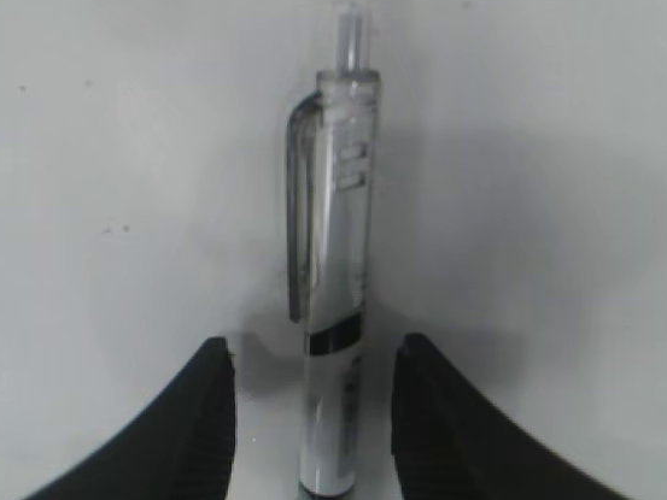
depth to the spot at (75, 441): 13.6 cm
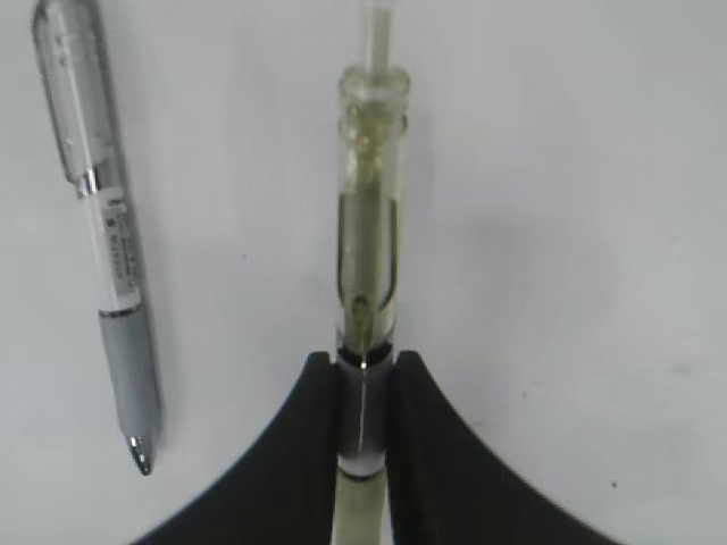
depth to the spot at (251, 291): 16.5 cm
